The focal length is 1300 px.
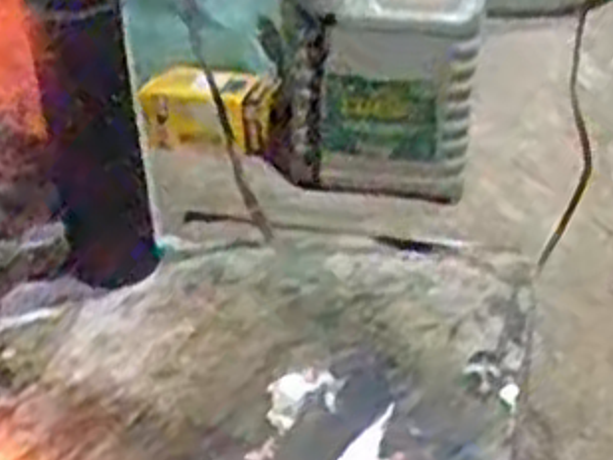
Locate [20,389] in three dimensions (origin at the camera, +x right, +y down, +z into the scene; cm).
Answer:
(-15.5, 8.6, 70.6)

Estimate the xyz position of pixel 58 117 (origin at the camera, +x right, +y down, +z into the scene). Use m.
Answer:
(-0.148, -0.067, 0.780)

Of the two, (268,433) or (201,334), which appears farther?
(201,334)

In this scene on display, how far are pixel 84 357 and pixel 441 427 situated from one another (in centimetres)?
20.5

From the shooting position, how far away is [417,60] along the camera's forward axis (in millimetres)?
1150

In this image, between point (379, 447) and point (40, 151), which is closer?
point (379, 447)

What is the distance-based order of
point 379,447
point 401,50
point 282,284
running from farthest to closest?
1. point 401,50
2. point 282,284
3. point 379,447

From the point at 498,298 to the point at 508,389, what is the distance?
0.08 m

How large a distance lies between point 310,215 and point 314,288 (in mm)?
466

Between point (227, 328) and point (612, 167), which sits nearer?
point (227, 328)

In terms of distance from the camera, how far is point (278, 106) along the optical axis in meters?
1.25

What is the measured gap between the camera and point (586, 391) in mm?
1235

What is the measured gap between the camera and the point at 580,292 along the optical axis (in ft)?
4.21

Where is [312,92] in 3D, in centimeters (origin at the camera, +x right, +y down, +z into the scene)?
(0.6, -12.8, 121.1)

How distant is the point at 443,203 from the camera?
123.7cm

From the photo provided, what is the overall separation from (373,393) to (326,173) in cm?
56.6

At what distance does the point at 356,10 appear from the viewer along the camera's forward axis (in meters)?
1.15

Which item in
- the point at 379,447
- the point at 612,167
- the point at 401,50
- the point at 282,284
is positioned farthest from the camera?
the point at 612,167

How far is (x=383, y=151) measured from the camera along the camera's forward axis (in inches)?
47.98

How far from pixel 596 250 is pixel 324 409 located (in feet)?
2.29

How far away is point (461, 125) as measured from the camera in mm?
1198

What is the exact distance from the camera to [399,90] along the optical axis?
1178 millimetres

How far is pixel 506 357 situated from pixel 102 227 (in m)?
0.27
